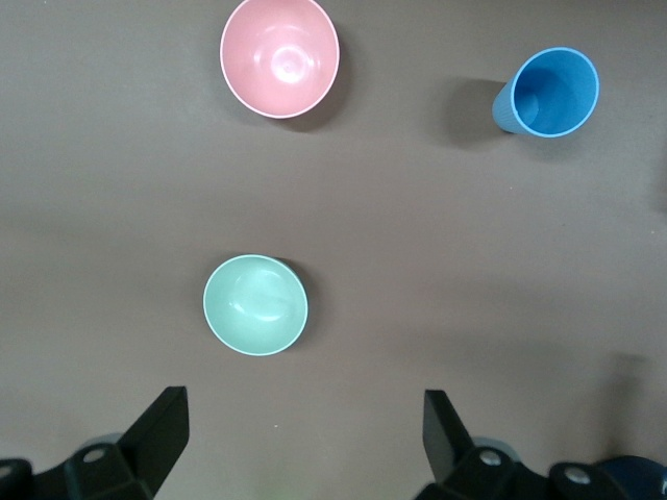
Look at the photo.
(1) Depth ordering question: pixel column 64, row 210 in front of pixel column 649, row 46 relative to the camera? (yes/no)
Solution: No.
(2) How far is pixel column 156, row 455 from where the picture was taken?
Solution: 12.3 centimetres.
(3) What's the depth of pixel column 177, row 117 in this frame?
Solution: 52.3 centimetres.
